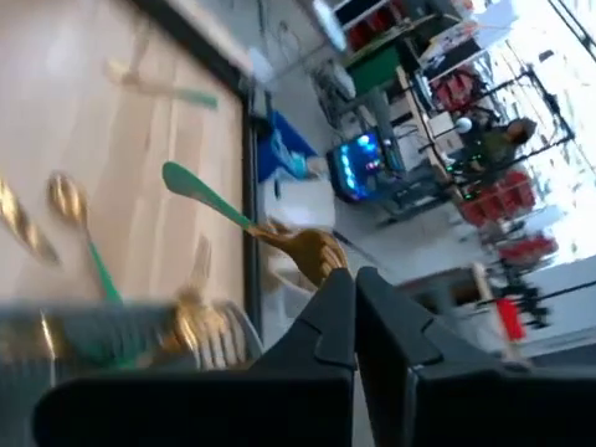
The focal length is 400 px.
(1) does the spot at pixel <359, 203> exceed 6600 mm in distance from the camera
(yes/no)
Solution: No.
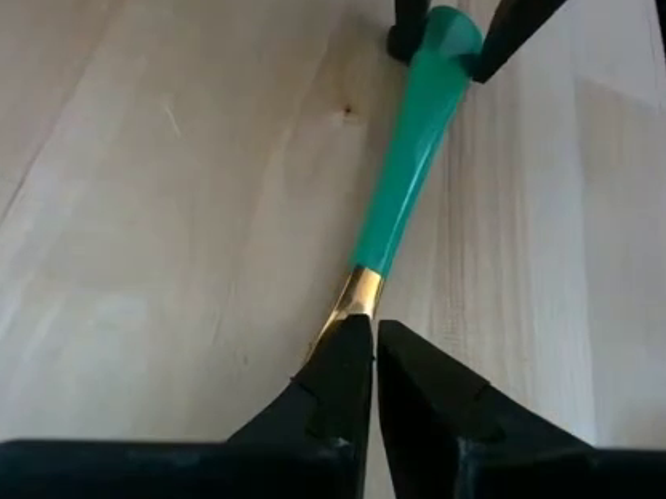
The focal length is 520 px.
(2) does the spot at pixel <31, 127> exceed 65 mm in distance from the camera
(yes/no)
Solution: Yes.
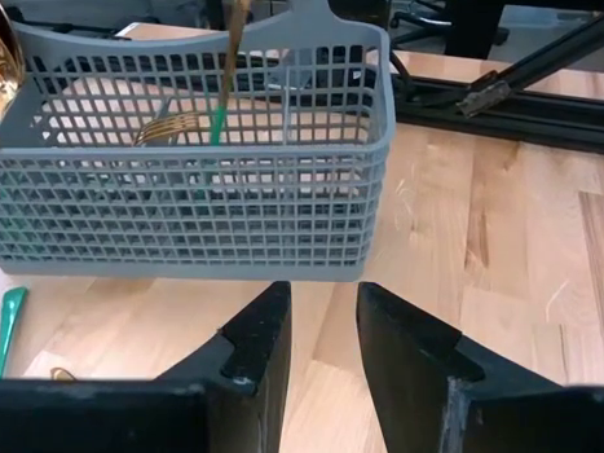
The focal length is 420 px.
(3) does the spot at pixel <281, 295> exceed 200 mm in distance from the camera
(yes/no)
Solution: No.
